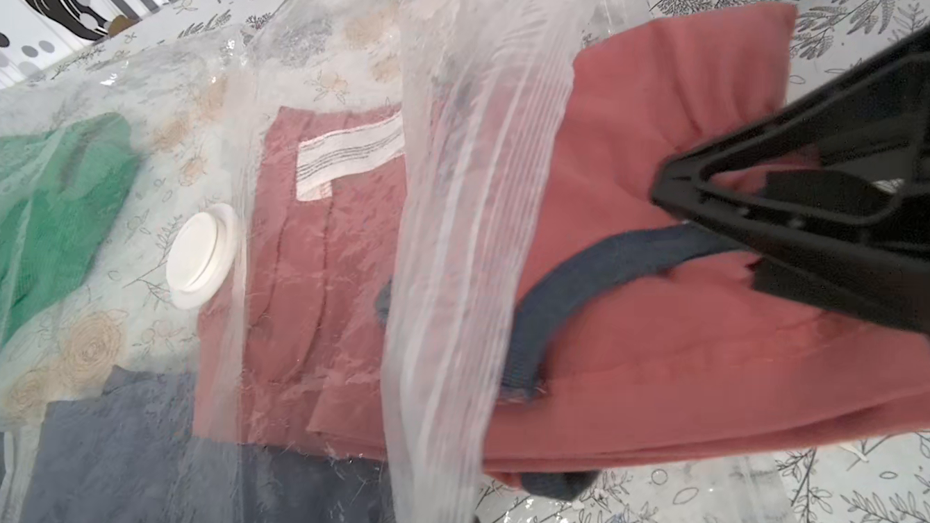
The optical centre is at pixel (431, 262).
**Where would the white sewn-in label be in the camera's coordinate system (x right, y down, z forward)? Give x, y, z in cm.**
(-5.0, -5.8, 25.3)

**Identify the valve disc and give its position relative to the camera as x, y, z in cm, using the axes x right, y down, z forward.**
(-12.1, -0.6, 23.5)

